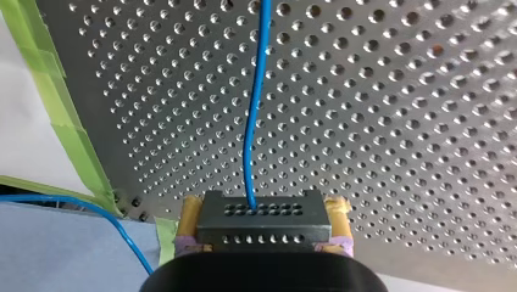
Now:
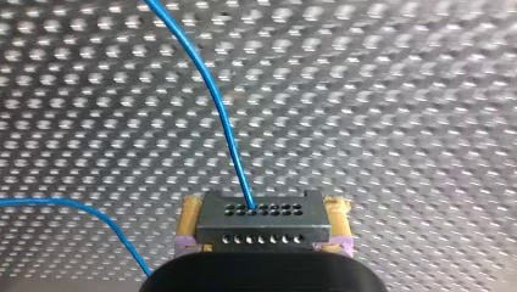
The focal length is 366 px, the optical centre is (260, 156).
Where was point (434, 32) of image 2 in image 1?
out of view
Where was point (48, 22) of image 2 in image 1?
out of view
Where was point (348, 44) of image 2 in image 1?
out of view
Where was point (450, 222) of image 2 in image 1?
out of view
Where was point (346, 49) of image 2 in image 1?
out of view
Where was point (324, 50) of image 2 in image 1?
out of view
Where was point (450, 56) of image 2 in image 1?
out of view
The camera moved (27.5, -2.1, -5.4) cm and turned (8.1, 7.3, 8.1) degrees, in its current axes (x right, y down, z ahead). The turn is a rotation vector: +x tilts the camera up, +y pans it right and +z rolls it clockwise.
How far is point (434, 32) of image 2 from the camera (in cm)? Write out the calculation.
In image 1: out of view, so can't triangulate
Depth by eye: about 23.5 cm
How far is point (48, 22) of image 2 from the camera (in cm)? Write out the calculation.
In image 1: out of view, so can't triangulate
Depth by eye: about 25.6 cm
